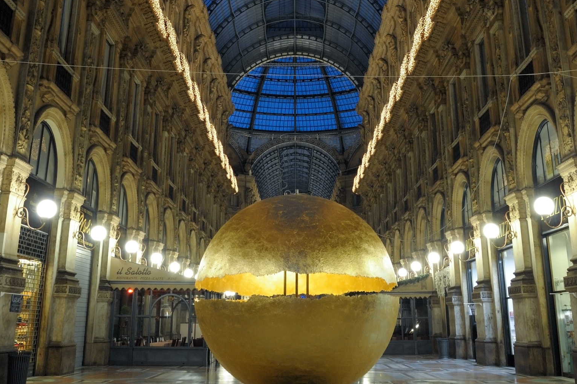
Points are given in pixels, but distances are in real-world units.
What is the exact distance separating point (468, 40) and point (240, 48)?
107 ft

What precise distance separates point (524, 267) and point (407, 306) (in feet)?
46.5

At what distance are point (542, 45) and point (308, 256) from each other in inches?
484

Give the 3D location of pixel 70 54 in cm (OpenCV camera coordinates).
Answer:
(-678, -428, 1616)

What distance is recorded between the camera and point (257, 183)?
78.8 metres

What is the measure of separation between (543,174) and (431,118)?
11814 mm

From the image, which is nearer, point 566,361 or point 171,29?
point 566,361

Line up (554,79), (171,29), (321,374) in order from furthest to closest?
1. (171,29)
2. (554,79)
3. (321,374)

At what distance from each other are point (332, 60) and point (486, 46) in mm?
36498

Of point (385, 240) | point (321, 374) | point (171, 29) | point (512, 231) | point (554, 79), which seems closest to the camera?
point (321, 374)

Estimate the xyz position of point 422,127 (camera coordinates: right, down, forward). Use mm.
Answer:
(7137, -3425, 27668)

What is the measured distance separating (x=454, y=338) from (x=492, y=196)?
6643 millimetres

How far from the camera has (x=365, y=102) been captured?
45559 millimetres

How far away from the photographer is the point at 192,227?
3494 centimetres

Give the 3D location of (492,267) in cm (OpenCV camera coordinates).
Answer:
(725, 269, 1836)

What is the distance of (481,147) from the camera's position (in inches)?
747

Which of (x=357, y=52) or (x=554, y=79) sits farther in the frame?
(x=357, y=52)

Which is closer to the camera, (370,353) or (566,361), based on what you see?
(370,353)

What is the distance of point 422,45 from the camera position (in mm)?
22968

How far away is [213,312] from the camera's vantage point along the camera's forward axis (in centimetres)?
541

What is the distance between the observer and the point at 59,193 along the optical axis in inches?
610

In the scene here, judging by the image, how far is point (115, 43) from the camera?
20504mm

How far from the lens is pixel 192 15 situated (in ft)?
106
